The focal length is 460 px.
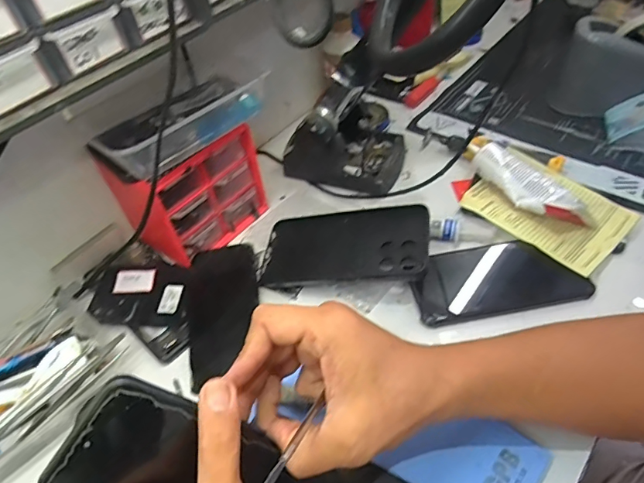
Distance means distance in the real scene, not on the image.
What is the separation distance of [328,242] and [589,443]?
0.903 ft

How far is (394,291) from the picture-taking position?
462 millimetres

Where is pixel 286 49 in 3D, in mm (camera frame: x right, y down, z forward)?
(-50, -271, 651)

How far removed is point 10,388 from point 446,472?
1.199 ft

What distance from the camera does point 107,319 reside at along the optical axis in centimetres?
44.9

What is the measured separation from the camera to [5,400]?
1.286ft

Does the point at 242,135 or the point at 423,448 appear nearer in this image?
the point at 423,448

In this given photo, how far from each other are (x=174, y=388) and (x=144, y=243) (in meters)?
0.18

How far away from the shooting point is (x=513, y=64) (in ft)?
2.36

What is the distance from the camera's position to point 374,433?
256 mm

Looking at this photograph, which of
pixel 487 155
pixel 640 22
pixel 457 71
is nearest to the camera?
pixel 487 155

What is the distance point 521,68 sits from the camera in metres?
0.71

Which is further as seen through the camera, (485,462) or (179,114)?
(179,114)

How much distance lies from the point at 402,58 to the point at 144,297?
331 millimetres

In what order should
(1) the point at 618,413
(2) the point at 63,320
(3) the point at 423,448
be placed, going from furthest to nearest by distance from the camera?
(2) the point at 63,320, (3) the point at 423,448, (1) the point at 618,413

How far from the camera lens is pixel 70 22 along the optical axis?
287mm

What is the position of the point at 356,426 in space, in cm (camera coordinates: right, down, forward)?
(1.9, 10.2, 25.4)

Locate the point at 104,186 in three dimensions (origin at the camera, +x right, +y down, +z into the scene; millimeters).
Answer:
(-227, -57, 483)

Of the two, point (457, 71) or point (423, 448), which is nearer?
point (423, 448)

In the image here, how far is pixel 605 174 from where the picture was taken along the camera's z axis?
53.3cm

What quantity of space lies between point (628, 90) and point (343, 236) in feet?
1.49

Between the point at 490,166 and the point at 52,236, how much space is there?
468mm

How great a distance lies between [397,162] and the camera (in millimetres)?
569
